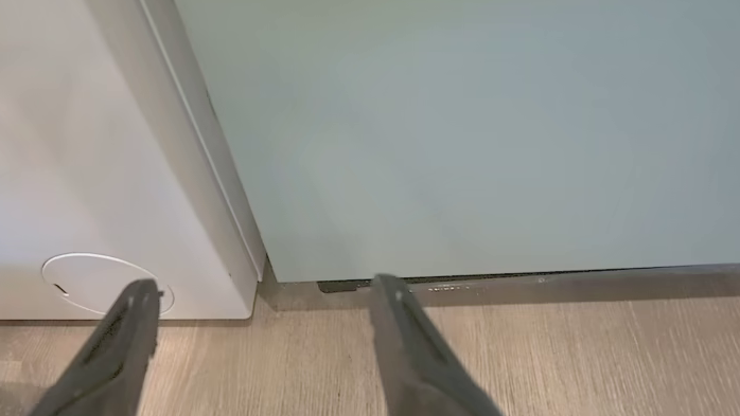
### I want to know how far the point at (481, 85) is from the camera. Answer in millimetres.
Depth: 263 millimetres.

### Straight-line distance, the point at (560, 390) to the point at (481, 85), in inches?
Close to 11.0 inches.

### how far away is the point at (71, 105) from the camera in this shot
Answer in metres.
I'd say 0.246 metres.

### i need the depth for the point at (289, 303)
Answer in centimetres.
48.9 centimetres, roughly.

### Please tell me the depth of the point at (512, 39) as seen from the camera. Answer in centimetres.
I'd estimate 24.3 centimetres.

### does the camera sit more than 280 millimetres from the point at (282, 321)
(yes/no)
yes

